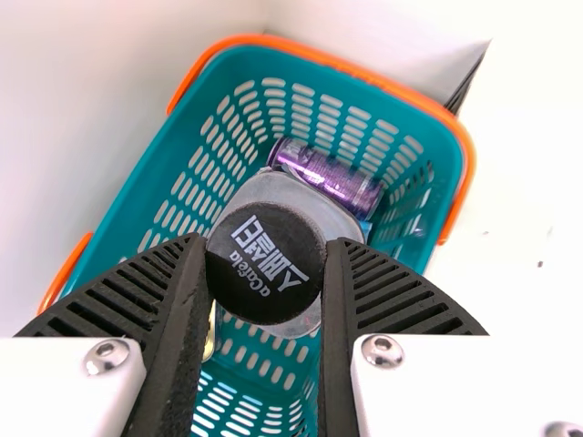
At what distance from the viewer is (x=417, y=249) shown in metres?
0.30

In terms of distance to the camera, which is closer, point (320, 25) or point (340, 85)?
point (340, 85)

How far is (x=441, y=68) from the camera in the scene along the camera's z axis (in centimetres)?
47.3

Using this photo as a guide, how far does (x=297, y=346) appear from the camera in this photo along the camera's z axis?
46.3 cm

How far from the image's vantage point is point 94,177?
34.8 centimetres

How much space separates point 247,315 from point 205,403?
1.017ft

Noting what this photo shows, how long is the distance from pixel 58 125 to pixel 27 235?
10.1 centimetres

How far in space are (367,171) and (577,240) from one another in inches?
9.29

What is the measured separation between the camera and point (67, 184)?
32.2cm

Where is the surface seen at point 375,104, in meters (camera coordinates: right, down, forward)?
(0.086, -0.111, 0.363)

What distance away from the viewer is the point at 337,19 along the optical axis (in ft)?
1.58

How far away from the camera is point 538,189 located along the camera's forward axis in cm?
36.0

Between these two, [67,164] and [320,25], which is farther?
[320,25]

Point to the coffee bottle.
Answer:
[341,214]

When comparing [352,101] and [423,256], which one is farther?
[352,101]

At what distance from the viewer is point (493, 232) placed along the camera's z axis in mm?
352

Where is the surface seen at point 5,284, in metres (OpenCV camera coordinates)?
(-0.248, 0.062, 0.305)

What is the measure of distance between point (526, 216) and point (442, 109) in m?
0.14
